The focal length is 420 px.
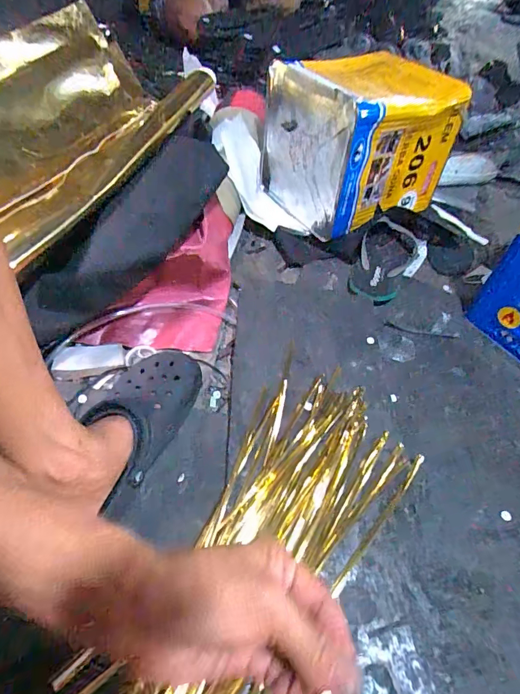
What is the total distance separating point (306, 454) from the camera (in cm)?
54.0

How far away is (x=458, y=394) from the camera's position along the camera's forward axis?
0.619 metres

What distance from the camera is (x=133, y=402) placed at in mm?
535

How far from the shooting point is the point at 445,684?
417 mm

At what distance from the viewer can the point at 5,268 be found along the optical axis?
14.23 inches

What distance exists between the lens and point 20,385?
15.44 inches

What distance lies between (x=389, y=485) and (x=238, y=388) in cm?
23.6

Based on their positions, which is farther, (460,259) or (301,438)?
(460,259)

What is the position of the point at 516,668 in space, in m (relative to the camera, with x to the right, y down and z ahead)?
(0.266, 0.334, 0.435)

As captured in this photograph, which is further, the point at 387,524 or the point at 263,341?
the point at 263,341

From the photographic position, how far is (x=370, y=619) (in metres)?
0.448

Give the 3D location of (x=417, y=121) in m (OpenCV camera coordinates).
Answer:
(0.255, -0.365, 0.677)

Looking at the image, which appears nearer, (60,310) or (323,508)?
(323,508)

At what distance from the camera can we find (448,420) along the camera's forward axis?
59.1 centimetres

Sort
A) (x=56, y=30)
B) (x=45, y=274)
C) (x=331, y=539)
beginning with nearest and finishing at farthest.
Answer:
(x=331, y=539)
(x=45, y=274)
(x=56, y=30)

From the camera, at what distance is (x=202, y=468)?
0.528m

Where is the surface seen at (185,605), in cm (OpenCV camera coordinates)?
(-3.6, 12.6, 20.5)

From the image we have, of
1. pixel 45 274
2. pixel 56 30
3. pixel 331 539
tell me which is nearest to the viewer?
pixel 331 539

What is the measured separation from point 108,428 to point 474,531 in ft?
1.496

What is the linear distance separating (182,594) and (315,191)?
727mm

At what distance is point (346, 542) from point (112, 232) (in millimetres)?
540

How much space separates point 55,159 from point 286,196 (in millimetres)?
440

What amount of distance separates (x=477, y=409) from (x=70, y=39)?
975 mm
